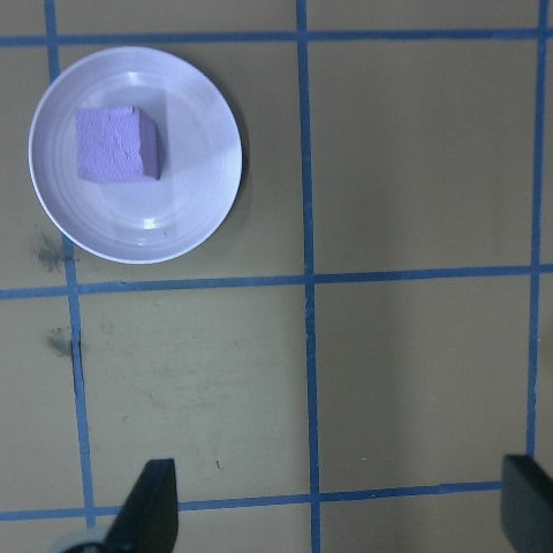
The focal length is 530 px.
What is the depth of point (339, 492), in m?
0.580
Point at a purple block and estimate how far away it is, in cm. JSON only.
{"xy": [118, 137], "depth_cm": 46.1}
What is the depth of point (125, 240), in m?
0.528
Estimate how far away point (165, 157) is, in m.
0.526
